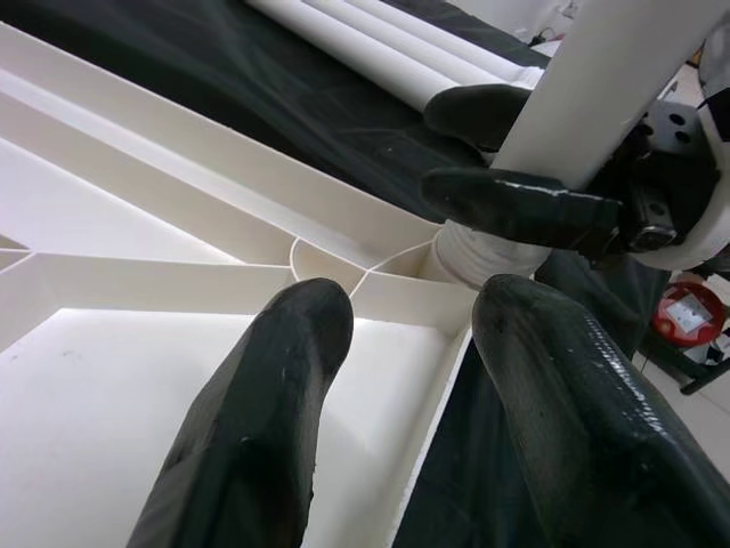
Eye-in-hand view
Input: What's the depth of pixel <708, 166> in this frame? (Unit: centimetres) Use a full sentence.
Output: The camera sees pixel <708, 166> at a depth of 16.3 cm.
Input: Camera-to-pixel <611, 357> range? (Unit: centimetres) Use a full sentence.
Output: The z-distance from the camera to pixel <611, 357> is 6.4 cm.
Input: Estimate the real-world distance between pixel <708, 166> and pixel <33, 449>. (Unit: centimetres) Use a full sentence.
Output: The real-world distance between pixel <708, 166> and pixel <33, 449> is approximately 24.9 cm.
Input: Looking at this photo, what's the depth of pixel <321, 386>? (Unit: centimetres) Use a full sentence.
Output: Along the camera's viewing axis, pixel <321, 386> is 8.1 cm out.
Input: Guess how far pixel <418, 54> is from the lens. (Unit: centimetres) Use a full sentence.
Output: Pixel <418, 54> is at a depth of 44.6 cm.
